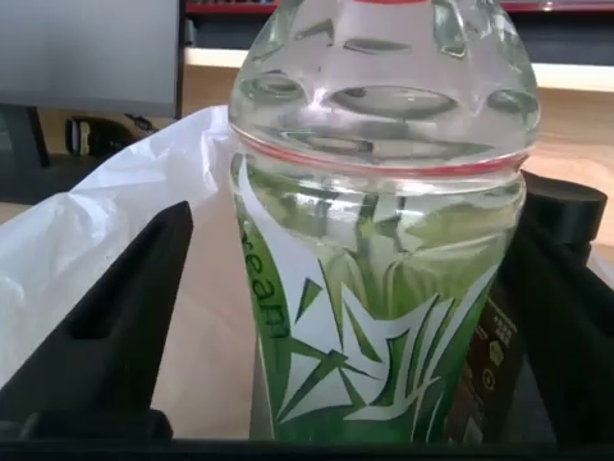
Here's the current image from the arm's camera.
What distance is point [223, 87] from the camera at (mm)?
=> ~596 mm
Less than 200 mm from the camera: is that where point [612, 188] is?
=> no
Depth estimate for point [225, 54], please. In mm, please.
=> ~483 mm
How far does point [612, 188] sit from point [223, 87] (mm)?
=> ~495 mm
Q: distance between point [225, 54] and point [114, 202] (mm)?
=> ~382 mm
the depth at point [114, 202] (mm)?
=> ~154 mm
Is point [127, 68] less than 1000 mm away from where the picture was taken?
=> yes
